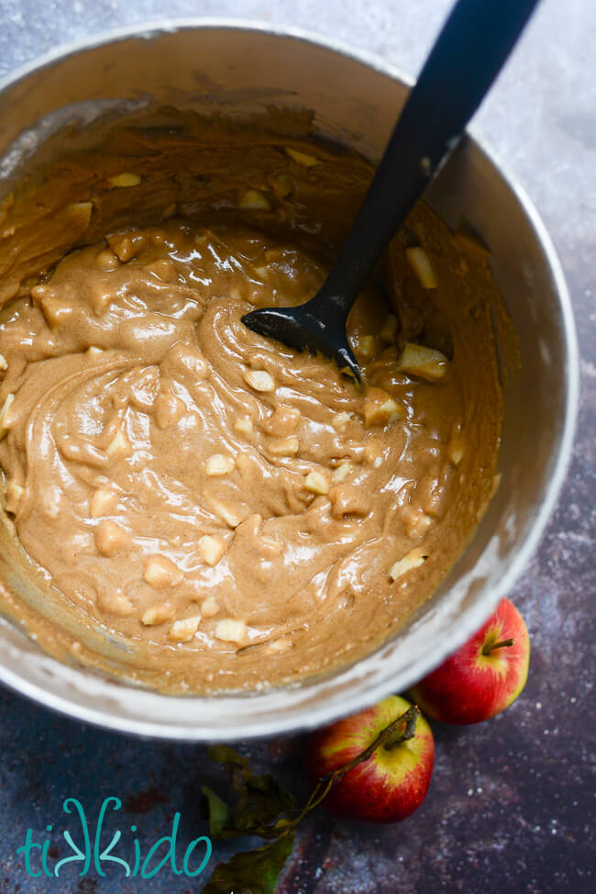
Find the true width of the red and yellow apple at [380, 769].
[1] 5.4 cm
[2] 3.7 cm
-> 1
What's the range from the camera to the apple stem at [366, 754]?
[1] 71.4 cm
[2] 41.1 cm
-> 2
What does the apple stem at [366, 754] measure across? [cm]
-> 0.4 cm
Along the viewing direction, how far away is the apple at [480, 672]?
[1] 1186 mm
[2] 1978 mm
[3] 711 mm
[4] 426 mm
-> 4
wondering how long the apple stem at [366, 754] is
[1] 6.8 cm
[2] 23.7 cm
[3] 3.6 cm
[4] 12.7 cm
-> 1
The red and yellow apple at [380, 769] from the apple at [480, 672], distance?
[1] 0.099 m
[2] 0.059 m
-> 2
